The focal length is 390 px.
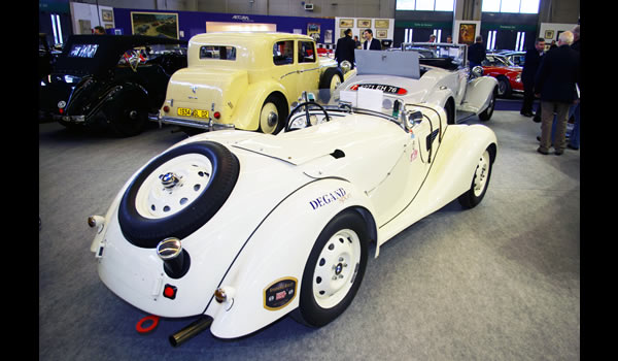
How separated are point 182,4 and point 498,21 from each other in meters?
17.7

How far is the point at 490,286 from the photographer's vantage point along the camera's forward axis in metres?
2.55

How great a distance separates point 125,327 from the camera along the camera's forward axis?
2156 mm

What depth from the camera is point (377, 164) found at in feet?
8.35

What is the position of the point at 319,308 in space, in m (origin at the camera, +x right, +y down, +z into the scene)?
(0.06, 0.67, 2.02)

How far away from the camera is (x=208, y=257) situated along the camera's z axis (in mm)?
1731

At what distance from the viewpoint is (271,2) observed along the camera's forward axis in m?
22.7

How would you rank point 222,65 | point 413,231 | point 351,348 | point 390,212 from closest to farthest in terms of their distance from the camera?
point 351,348 → point 390,212 → point 413,231 → point 222,65

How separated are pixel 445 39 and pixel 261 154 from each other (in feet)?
75.2

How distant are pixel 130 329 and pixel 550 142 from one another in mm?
5904

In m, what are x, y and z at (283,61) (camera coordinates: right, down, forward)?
(-0.45, -2.12, 6.92)

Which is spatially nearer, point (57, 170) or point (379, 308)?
point (379, 308)

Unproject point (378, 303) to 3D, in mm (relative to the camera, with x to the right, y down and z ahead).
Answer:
(423, 749, 2359)

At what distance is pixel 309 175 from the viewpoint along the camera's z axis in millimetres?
2090

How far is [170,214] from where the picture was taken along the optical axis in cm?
184

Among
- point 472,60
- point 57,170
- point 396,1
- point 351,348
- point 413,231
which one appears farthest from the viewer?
point 396,1

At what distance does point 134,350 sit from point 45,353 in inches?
17.5

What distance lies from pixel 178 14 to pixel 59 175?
47.8 ft

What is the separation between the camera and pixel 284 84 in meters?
6.72

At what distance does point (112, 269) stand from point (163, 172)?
0.56 meters

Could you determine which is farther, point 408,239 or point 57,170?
point 57,170

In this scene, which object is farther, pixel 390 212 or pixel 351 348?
pixel 390 212

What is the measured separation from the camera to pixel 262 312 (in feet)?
5.58
